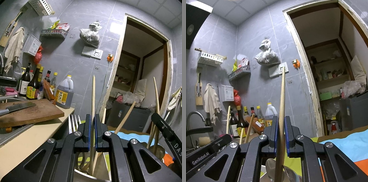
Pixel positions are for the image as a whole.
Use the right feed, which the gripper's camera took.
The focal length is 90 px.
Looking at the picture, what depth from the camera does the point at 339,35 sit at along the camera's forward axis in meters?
1.410

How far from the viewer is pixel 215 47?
0.821 metres

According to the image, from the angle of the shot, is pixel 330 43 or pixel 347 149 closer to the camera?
pixel 347 149

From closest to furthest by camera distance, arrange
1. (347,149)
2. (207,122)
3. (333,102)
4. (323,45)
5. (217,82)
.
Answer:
(347,149)
(207,122)
(217,82)
(333,102)
(323,45)

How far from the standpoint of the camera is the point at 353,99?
0.755 meters

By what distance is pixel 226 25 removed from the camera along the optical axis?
98.5 centimetres

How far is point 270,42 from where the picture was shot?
76.9 centimetres

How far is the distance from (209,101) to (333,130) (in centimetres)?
173.0

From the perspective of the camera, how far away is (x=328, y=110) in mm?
1642

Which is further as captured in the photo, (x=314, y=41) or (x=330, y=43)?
(x=314, y=41)

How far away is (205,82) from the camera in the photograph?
2.209 feet

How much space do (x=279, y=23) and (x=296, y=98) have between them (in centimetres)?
79.9

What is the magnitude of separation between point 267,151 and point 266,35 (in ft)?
3.406

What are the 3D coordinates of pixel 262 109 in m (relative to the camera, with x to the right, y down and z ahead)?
(-0.131, 0.161, 0.827)

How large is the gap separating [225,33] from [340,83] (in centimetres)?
218.9

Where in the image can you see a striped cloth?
(365, 145)

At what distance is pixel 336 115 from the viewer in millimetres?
1355

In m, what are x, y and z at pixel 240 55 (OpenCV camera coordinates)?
(-0.446, -0.441, 1.037)
